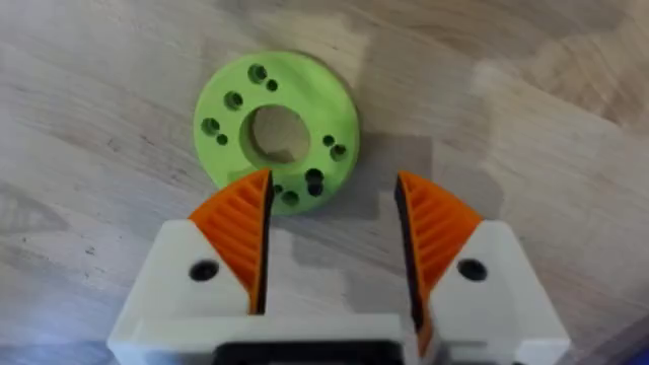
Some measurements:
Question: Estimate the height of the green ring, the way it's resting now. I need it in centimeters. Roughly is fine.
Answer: 2 cm

